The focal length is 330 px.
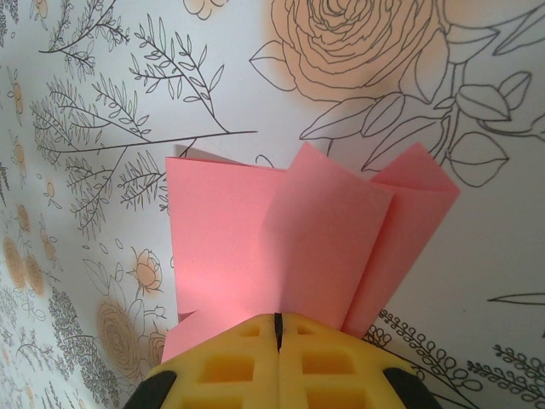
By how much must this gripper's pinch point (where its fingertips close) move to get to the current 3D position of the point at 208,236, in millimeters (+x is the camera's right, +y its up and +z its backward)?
(-23, 25, -13)

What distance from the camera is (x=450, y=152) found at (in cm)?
6.2

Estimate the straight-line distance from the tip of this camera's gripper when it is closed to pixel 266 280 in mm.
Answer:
14

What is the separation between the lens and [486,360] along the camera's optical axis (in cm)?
6.5

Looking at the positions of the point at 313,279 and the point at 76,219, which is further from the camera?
the point at 76,219

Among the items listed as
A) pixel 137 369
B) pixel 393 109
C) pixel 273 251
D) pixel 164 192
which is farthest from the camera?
pixel 137 369

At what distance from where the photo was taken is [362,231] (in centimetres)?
7.4

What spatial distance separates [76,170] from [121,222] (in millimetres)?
41

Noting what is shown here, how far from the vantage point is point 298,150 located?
0.268ft

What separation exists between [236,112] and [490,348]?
0.262 feet

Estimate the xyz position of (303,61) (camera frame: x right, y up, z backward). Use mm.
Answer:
(7, 33, -77)

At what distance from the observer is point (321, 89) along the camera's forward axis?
7.5 centimetres

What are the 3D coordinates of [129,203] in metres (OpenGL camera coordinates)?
(-0.059, 0.000, -0.133)

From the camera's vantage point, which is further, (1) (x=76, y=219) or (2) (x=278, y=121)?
(1) (x=76, y=219)

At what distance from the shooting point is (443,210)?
0.212 feet

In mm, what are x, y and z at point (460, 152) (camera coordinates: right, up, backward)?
(34, 10, -61)

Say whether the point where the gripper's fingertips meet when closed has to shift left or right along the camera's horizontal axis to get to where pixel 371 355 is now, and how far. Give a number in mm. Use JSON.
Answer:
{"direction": "right", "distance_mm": 18}

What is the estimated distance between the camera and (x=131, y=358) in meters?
0.157

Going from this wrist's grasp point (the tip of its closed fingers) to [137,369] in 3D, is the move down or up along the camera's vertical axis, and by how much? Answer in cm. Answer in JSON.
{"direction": "down", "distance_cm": 4.2}

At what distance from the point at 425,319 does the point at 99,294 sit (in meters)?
0.156

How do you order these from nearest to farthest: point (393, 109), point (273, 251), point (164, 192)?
point (393, 109) < point (273, 251) < point (164, 192)

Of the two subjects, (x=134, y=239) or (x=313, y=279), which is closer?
(x=313, y=279)

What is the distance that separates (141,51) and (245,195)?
6.4 centimetres

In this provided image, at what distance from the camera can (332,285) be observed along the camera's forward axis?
0.268 feet

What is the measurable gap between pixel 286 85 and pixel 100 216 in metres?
0.113

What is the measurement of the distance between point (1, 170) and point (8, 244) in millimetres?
58

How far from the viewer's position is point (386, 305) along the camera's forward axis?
0.075 meters
